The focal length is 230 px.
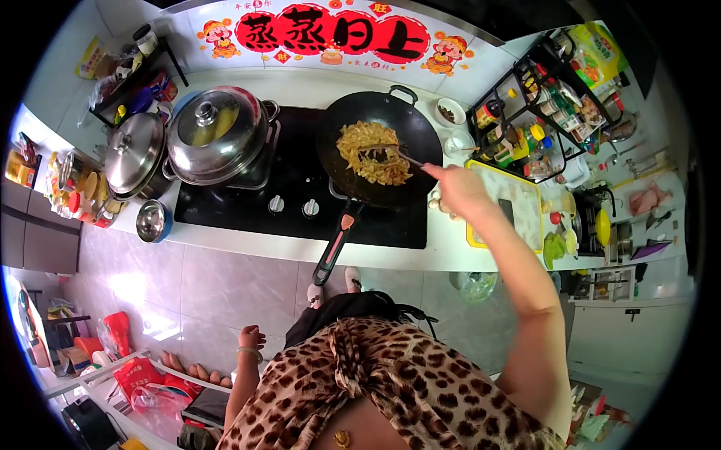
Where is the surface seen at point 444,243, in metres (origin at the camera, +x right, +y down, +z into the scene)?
(0.277, 0.059, 0.644)

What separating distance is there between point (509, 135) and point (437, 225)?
413 millimetres

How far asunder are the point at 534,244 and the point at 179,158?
1181mm

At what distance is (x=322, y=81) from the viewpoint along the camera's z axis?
672mm

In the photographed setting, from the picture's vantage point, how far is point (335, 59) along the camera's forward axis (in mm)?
590

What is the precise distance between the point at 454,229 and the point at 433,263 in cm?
12.1

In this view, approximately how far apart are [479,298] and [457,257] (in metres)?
0.237

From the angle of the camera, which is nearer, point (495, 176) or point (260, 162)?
point (260, 162)

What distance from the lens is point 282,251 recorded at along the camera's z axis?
1.936 feet

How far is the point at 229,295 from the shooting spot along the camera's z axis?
3.877 feet

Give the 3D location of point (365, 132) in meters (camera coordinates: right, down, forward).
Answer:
(0.037, -0.240, 0.572)

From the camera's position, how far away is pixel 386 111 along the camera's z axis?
58.0 centimetres

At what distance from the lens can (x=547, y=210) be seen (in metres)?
0.758

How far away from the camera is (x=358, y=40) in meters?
0.504

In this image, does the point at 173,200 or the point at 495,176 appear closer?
the point at 173,200

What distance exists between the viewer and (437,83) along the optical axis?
64.3cm

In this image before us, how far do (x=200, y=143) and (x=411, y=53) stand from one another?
649mm

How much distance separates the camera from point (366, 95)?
0.561 metres

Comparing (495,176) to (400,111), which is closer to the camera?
(400,111)

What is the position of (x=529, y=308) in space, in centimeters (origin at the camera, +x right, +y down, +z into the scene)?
(27.7, 13.2, 26.0)

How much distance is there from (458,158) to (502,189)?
22.0cm
